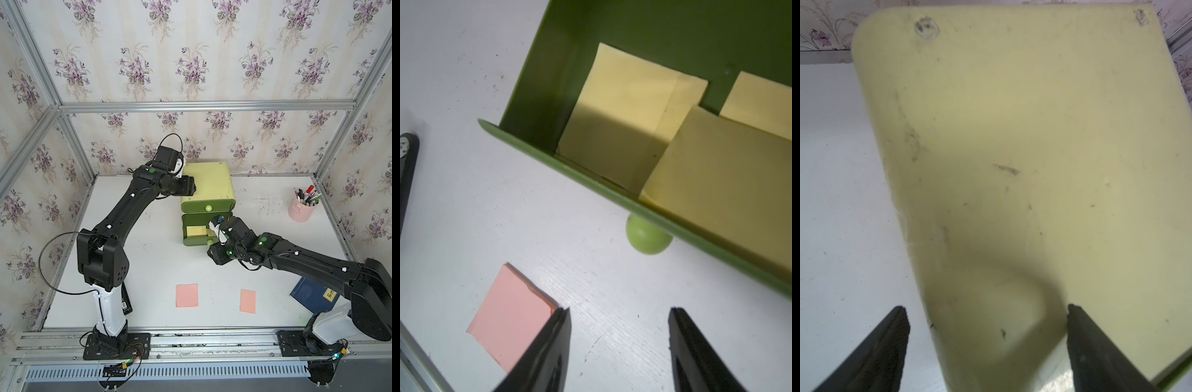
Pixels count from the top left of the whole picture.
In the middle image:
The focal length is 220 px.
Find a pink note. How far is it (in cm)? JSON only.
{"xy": [509, 312], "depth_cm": 22.9}
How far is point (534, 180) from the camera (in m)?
0.24
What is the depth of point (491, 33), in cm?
29.0
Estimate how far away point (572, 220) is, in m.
0.23
